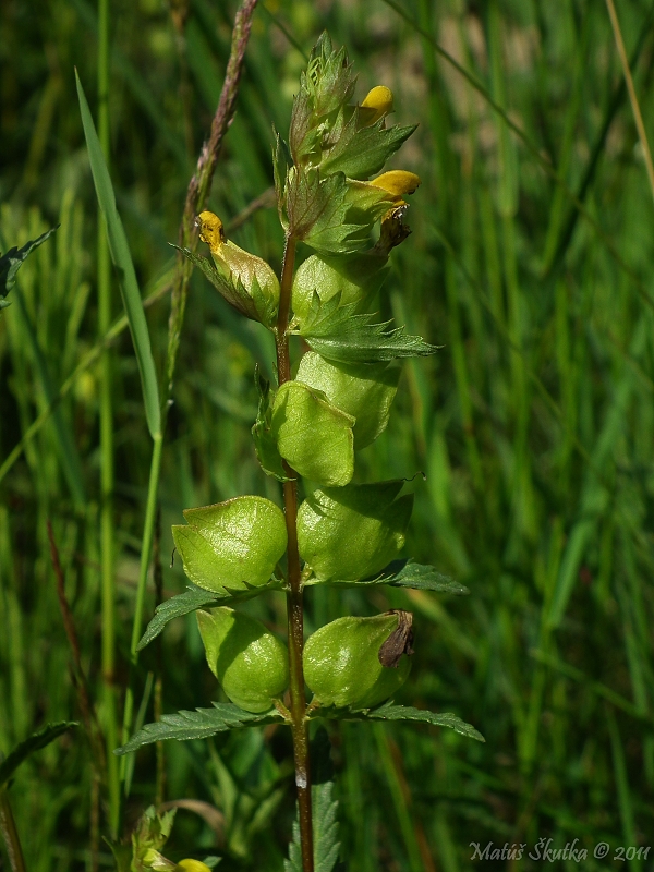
> what is distance of the seed pod located at (359, 659) to the camera
I need it in m. Roughly is fine. Digits only.
0.18
> What is the distance between the camera and the spot at pixel (235, 564) (m)? Roughly is fine. Digits only.
0.17
> What is the depth value of the plant stem located at (140, 596) (m)? Roughly is fine. Digits only.
0.21
> Can you tell if the spot at pixel (379, 378) is more than 0.4 m away from the camera? Write 1 for yes and 0 for no.
0
> depth of the green inflated calyx located at (231, 543)
I need it in m. Roughly is fine. Digits only.
0.17
> What is the distance between the green inflated calyx located at (231, 543) and the seed pod located at (359, 659), measured point to point (m)? Roughly is fine. Digits only.
0.02
> Order the spot at pixel (307, 420) and the narrow grass blade located at (124, 267) by distance to the camera: which is closest?
spot at pixel (307, 420)
> From the camera, how far is the spot at pixel (383, 501) (m)? Roughly is fine. Digits only.
0.18
